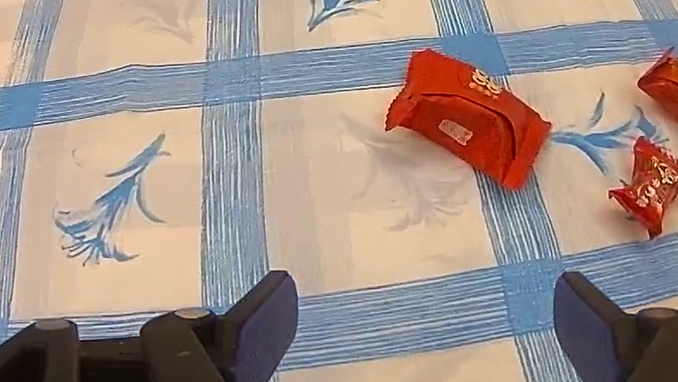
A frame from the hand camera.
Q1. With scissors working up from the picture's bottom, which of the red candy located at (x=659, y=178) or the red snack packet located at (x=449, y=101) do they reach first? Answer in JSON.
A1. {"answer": "the red candy"}

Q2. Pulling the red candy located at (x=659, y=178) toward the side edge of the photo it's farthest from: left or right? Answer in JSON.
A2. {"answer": "left"}

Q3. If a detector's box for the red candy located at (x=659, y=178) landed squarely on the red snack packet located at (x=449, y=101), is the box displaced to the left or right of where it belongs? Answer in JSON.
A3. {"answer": "left"}

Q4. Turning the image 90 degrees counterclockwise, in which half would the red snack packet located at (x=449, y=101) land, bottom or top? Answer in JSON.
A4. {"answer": "top"}

